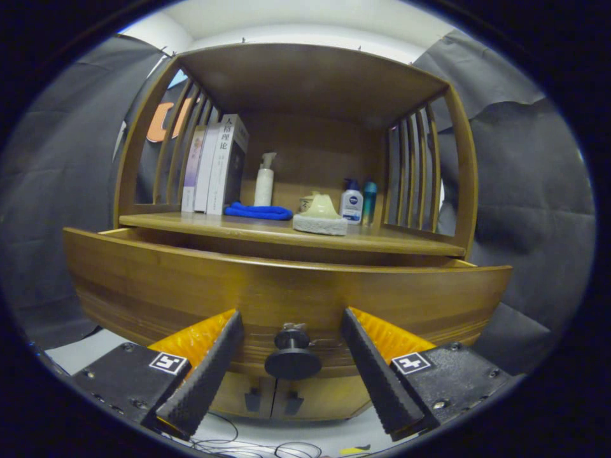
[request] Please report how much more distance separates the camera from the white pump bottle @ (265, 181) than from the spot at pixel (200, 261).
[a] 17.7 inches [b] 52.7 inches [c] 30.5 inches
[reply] a
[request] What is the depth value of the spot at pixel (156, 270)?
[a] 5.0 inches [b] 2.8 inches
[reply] a
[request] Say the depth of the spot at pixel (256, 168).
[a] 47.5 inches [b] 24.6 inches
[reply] b
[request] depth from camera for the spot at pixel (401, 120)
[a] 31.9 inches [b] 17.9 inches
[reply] b
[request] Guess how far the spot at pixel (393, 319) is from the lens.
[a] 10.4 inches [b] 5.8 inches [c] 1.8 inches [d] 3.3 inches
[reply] b
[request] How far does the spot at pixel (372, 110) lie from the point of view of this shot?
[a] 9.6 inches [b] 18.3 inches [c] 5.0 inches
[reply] b
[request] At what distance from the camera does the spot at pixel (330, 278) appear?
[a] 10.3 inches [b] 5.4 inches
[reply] b
